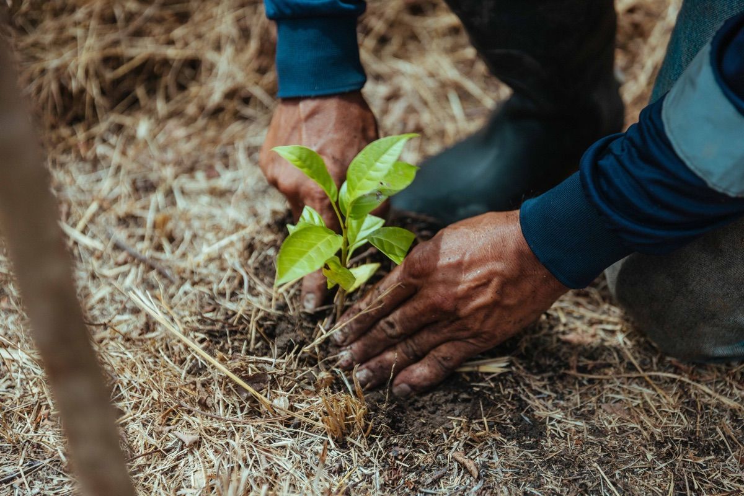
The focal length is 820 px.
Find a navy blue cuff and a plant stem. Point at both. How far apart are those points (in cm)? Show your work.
Navy blue cuff: pixel (570, 235), depth ≈ 66.2 cm
Plant stem: pixel (343, 264), depth ≈ 70.0 cm
Offset across the image ≈ 18.5 cm
Depth offset = 70.0 - 66.2 = 3.8 cm
Total distance = √(offset across the image² + depth offset²) = √(18.5² + 3.8²) = 18.9 cm
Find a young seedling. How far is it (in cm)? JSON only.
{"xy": [351, 217], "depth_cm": 68.8}
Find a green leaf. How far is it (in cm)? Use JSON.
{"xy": [373, 165], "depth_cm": 67.3}
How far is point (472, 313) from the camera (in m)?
0.70
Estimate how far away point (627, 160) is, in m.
0.62
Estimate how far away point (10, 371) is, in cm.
71.7
